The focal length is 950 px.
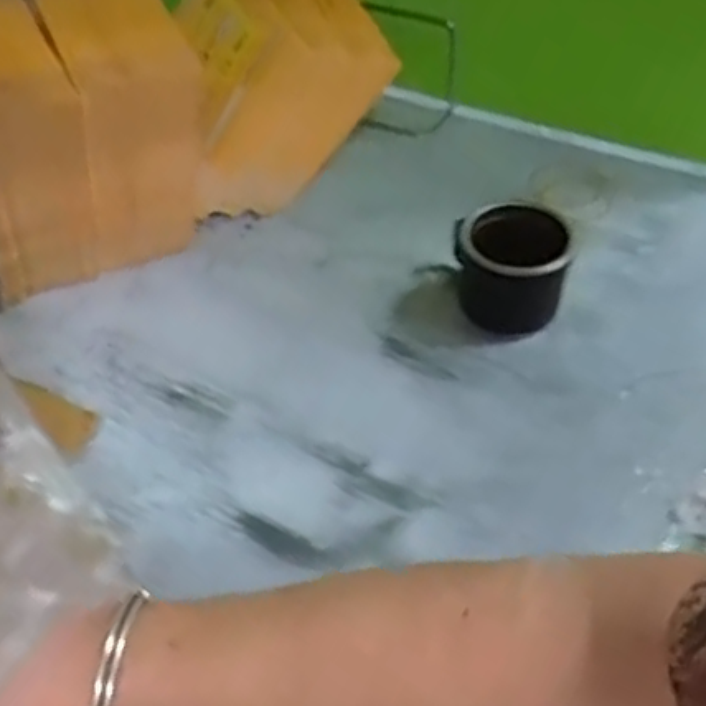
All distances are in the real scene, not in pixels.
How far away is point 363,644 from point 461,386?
0.27 meters

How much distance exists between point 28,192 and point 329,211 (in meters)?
0.23

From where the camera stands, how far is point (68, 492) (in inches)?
16.48

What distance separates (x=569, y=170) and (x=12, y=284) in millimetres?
392

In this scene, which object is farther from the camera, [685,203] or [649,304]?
[685,203]

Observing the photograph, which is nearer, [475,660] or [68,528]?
[475,660]

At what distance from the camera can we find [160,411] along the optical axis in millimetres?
542

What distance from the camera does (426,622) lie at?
0.29m

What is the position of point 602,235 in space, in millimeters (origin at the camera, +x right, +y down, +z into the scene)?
(164, -77, 630)

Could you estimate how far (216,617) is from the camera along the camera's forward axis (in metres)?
0.30

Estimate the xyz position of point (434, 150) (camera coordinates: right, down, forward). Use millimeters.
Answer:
(60, -148, 697)

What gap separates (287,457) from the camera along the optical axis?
52.0 centimetres

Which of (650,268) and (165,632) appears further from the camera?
(650,268)

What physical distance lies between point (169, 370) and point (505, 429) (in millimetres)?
201

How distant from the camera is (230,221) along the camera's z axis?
2.139 ft

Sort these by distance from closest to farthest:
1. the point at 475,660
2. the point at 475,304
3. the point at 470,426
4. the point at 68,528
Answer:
the point at 475,660, the point at 68,528, the point at 470,426, the point at 475,304

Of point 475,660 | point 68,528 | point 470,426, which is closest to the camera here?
point 475,660

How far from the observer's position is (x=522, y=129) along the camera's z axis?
71.1 cm

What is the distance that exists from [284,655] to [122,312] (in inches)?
13.81

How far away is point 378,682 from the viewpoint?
0.29 m

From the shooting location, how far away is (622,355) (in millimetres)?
567

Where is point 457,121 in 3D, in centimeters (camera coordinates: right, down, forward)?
(7.8, -17.3, 71.3)

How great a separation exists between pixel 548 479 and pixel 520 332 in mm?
108
